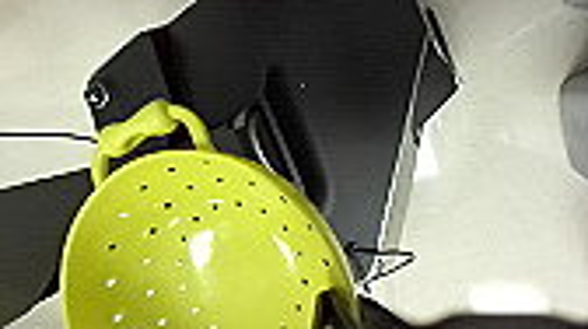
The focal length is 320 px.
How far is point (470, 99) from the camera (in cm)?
64.4
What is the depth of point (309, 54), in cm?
44.3
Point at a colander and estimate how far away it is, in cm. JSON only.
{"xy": [204, 250], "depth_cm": 15.9}
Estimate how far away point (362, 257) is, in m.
0.430
